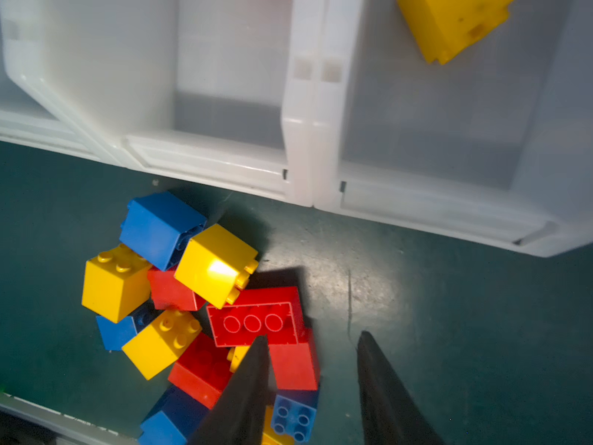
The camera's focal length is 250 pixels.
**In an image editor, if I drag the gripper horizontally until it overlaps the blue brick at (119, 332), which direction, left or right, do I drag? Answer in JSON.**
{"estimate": "left"}

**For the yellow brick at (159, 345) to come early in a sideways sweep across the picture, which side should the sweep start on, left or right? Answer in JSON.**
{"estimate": "left"}

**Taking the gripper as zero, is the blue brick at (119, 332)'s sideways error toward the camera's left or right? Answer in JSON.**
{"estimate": "left"}

